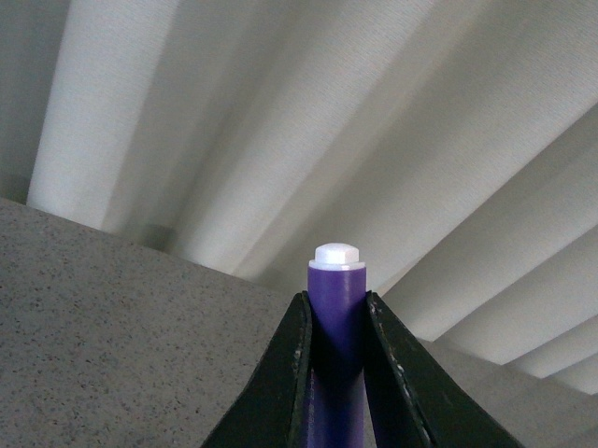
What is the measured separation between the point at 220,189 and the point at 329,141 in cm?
12.0

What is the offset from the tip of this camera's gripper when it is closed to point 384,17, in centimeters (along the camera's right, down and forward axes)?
(5.0, -16.7, 15.2)

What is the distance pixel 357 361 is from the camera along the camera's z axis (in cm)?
8.9

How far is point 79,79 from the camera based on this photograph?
26.4cm

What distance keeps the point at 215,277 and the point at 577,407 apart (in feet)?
2.291

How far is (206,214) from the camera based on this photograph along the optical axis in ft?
1.254

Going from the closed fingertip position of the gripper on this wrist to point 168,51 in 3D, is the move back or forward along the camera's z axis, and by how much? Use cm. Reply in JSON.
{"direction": "forward", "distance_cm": 14.9}

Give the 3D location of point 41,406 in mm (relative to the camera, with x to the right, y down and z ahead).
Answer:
(-160, 110, 229)

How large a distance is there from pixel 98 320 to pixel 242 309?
136 millimetres

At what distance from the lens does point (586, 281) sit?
475mm

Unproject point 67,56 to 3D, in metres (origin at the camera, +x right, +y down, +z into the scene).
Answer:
(-0.161, -0.121, 0.258)

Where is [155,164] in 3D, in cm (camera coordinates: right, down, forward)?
(-12.8, -5.8, 33.3)

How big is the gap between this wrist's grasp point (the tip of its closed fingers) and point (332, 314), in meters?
0.013

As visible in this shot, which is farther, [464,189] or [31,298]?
[464,189]

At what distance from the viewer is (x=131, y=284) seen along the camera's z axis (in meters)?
0.330

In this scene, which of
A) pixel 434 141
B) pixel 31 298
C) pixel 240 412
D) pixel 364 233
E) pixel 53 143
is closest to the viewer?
pixel 240 412

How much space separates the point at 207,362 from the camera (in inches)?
12.42

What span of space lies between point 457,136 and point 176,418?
0.327 metres

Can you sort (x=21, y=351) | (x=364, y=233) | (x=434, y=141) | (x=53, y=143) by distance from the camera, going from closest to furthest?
(x=21, y=351) < (x=53, y=143) < (x=434, y=141) < (x=364, y=233)

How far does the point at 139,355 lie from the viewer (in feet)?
0.943

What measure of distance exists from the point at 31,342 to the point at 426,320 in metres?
0.445

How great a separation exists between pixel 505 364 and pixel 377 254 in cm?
38.2

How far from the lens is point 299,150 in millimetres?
317

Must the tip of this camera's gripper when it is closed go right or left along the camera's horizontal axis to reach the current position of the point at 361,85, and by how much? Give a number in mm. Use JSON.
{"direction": "right", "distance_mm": 38}

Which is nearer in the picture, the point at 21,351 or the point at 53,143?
the point at 21,351

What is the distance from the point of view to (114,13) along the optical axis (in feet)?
0.774

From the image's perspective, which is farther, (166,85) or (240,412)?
(166,85)
